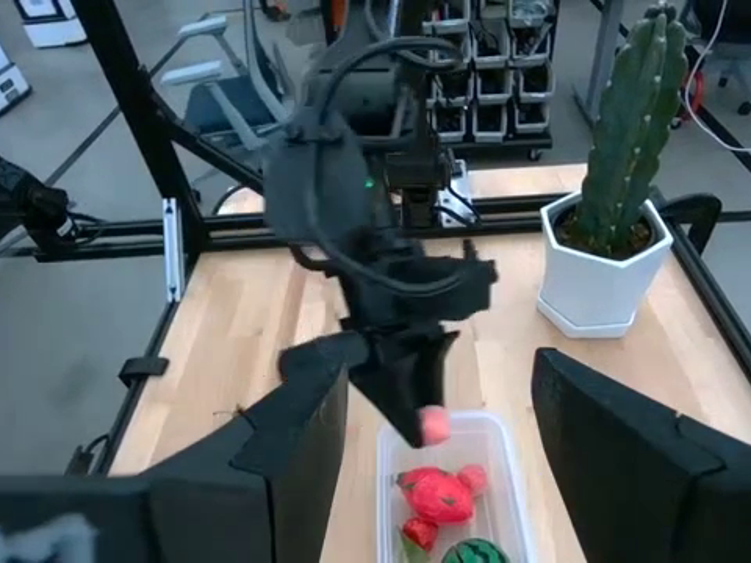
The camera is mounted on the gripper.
Question: How far forward until the jaws are level with the red strawberry at (421, 530), in cm?
Answer: About 25.4 cm

